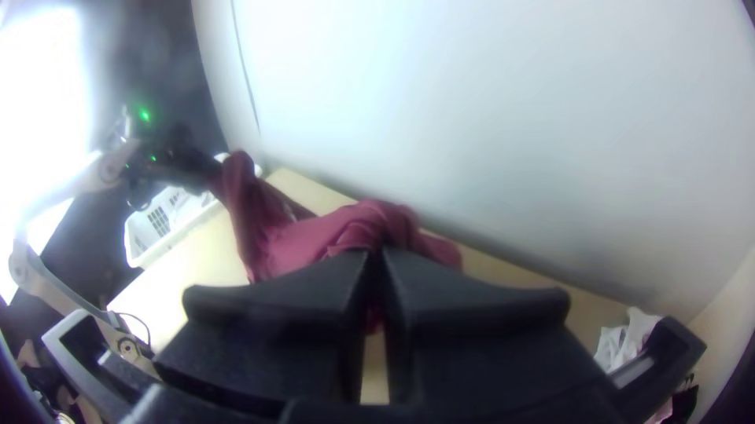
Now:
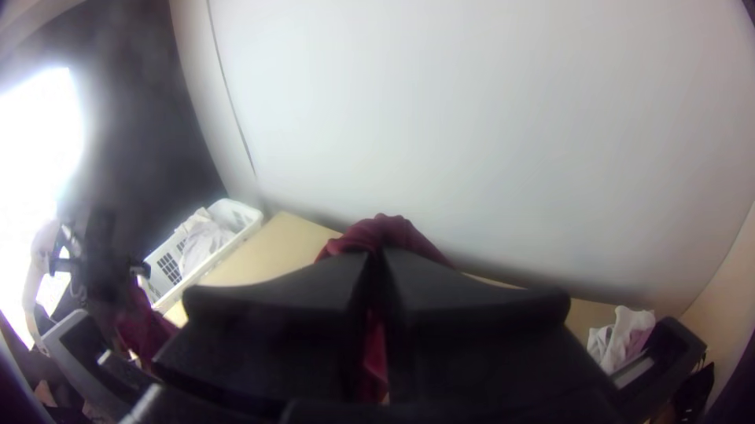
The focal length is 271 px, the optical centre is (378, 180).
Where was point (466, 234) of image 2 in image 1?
[479, 207]
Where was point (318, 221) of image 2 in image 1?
[318, 179]
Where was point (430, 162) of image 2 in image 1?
[449, 123]
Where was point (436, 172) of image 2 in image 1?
[454, 135]
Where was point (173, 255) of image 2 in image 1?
[164, 209]
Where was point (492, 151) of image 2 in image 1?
[519, 117]
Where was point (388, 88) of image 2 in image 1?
[410, 38]
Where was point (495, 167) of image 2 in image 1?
[520, 136]
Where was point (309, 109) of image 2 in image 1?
[321, 58]
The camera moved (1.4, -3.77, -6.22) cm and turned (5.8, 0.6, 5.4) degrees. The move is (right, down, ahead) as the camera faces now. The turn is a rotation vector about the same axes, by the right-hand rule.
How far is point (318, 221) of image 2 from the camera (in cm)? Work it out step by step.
Match in image 1: (318, 179)
Lens distortion: small
Corrected for the turn = (318, 179) rotated by (-5.8, -0.6, -5.4) degrees = (316, 212)
Parallax in y = 212 - 221 = -9 px, too small to triangulate
Estimated depth: about 107.8 cm
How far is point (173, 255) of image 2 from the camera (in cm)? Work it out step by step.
Match in image 1: (164, 209)
Lens distortion: too large to triangulate
Estimated depth: about 88.5 cm
